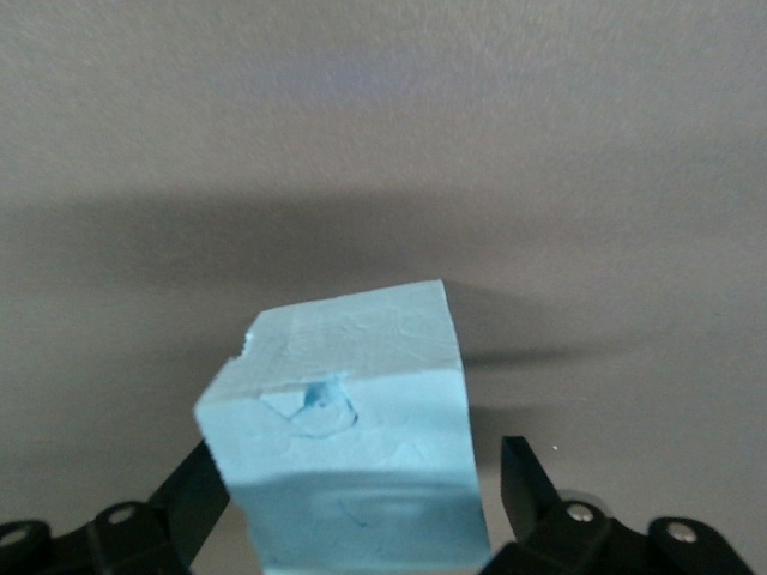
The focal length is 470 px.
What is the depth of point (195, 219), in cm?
14.2
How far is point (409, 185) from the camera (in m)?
0.138
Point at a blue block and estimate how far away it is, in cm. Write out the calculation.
Position in the image: (333, 425)
Edges: (215, 459), (469, 421)
Apparent size = √((469 − 215)² + (459 − 421)²) = 257 px
True size ≈ 5.6 cm
Distance from the camera = focal length × true size ÷ apparent size = 470 × 5.6 ÷ 257 = 10.2 cm
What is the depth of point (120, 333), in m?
0.155
